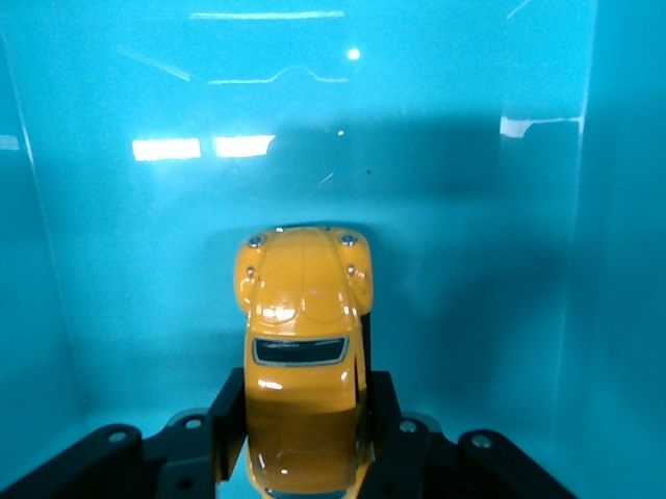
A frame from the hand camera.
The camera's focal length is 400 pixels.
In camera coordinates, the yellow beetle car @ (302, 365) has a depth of five inches.
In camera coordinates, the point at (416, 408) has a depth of seven inches.
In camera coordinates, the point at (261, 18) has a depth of six inches.
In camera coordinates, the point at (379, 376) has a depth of six inches.
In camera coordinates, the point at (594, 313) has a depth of six inches.
